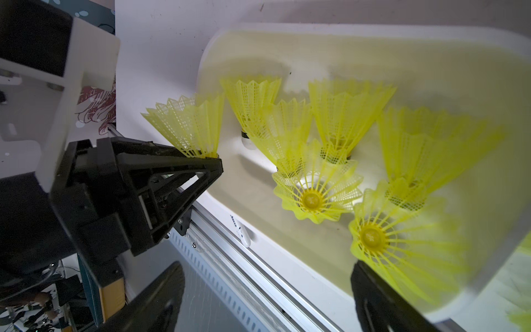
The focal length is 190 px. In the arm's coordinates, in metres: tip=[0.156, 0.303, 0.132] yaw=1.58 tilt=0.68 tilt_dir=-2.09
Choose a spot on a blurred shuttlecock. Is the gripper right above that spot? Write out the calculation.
Blurred shuttlecock: pixel (387, 247)
Where the gripper would land: (325, 210)
Gap right in the picture ~ 0.050 m
Gap up in the picture ~ -0.013 m
Picture right, in the arm's axes = (cos(yaw), sin(yaw)) = (cos(1.58), sin(1.58)) = (-0.009, 1.000)
Picture up, in the arm's axes = (-sin(yaw), cos(yaw)) = (-1.000, -0.009)
Move = gap right * picture right + gap up * picture up = 0.050 * (-0.009, 1.000) + (-0.013) * (-1.000, -0.009) = (0.013, 0.050) m
New position = tip + move = (0.156, 0.303) + (0.013, 0.050) = (0.169, 0.353) m
Distance to move = sqrt(0.013**2 + 0.050**2) = 0.052 m
Lined up (within 0.02 m)? 0.052 >= 0.02, so no
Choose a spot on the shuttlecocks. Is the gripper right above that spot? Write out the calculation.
Shuttlecocks: pixel (345, 111)
Where the gripper would land: (325, 210)
Gap right in the picture ~ 0.014 m
Gap up in the picture ~ 0.082 m
Picture right, in the arm's axes = (cos(yaw), sin(yaw)) = (cos(1.58), sin(1.58)) = (-0.009, 1.000)
Picture up, in the arm's axes = (-sin(yaw), cos(yaw)) = (-1.000, -0.009)
Move = gap right * picture right + gap up * picture up = 0.014 * (-0.009, 1.000) + 0.082 * (-1.000, -0.009) = (-0.082, 0.013) m
New position = tip + move = (0.156, 0.303) + (-0.082, 0.013) = (0.074, 0.316) m
Distance to move = sqrt((-0.082)**2 + 0.013**2) = 0.083 m
Lined up (within 0.02 m)? 0.083 >= 0.02, so no
